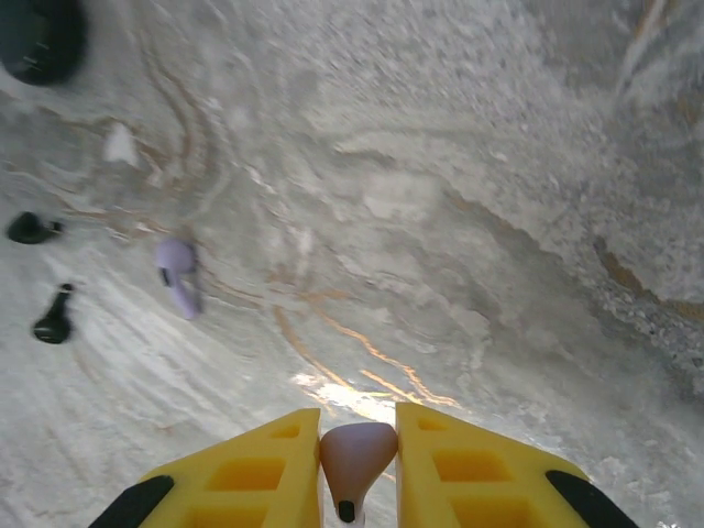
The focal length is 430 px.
how far to strafe and how far to raise or lower to aim at the lilac earbud at pixel (177, 259)
In centimetres, please. Reply in plain English.
Answer:
Go 6.9 cm to the left and 0.2 cm up.
How far should the end effector advance along its axis to be level with the lilac earbud at pixel (177, 259), in centimetres? Reply in plain English.
Answer:
8.1 cm forward.
